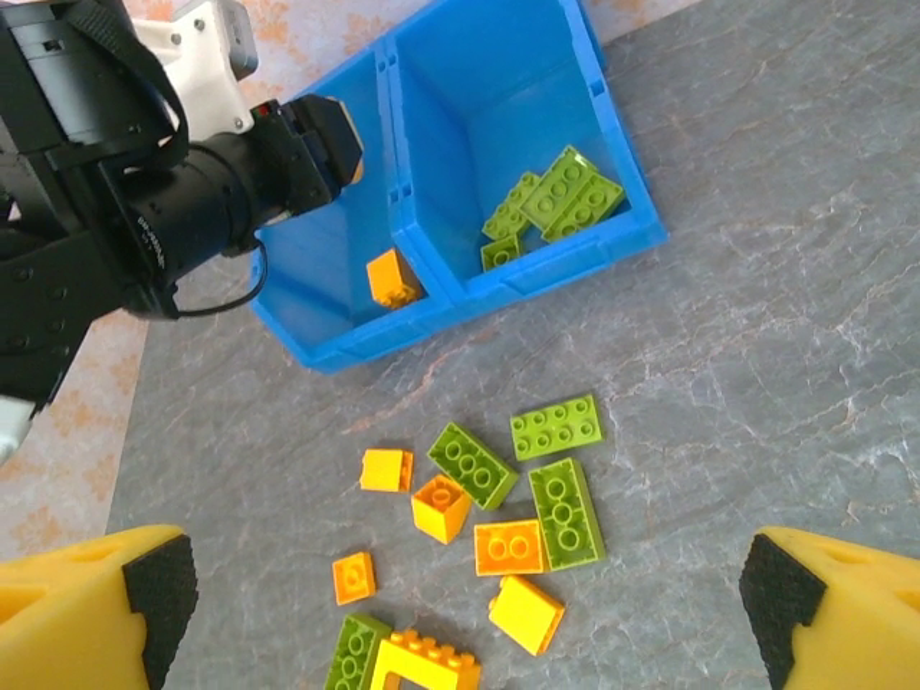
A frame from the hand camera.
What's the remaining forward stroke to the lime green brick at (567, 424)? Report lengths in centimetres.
Roughly 25.5 centimetres
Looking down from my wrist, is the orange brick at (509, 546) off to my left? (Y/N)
N
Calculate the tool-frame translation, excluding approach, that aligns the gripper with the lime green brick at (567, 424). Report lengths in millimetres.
69 millimetres to the right, 150 millimetres down
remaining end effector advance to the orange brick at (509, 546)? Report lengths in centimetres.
Roughly 20.4 centimetres
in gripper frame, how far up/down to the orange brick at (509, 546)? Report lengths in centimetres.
21.1 centimetres down
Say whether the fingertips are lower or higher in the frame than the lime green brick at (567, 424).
Lower
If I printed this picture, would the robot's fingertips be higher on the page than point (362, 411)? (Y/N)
N
